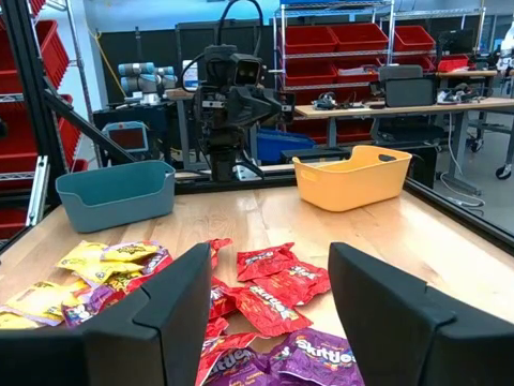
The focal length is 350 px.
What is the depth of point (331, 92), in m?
2.97
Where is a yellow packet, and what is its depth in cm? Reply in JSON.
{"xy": [131, 251], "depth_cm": 47.5}
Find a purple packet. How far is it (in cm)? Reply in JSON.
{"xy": [314, 358], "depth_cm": 28.6}
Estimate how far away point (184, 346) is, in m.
0.08
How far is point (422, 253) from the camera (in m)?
0.46
